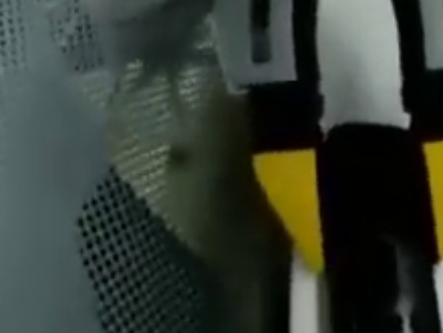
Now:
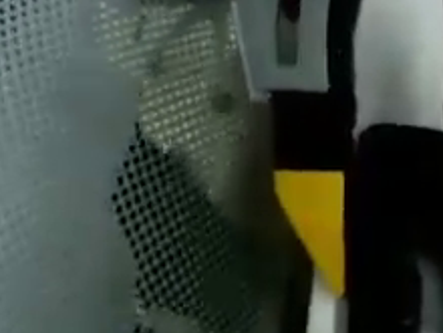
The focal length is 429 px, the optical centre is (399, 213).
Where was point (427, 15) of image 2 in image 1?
[374, 26]
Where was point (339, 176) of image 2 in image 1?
[311, 153]
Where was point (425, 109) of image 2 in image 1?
[382, 106]
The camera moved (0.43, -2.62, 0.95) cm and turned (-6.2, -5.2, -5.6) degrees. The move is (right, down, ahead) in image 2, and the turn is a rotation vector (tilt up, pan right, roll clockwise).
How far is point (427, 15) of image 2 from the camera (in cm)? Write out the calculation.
Same point in image 1: (374, 26)
Lens distortion: too large to triangulate
Depth ~ 19.9 cm
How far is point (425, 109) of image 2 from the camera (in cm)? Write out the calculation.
Same point in image 1: (382, 106)
Lens distortion: small
Without the rotation = (382, 106) rotated by (6.2, 5.2, 5.6) degrees = (434, 56)
Disparity in y = 56 - 109 = -53 px
Pixels from centre = 56 - 213 = -157 px
Depth = (focal length * move down - pixels from centre * move ahead) / disparity = (429 * (-2.62) - (-157) * 0.95) / (-53) = (-1123.98 - (-149.15)) / (-53) = -974.83 / (-53) = 18.4 cm
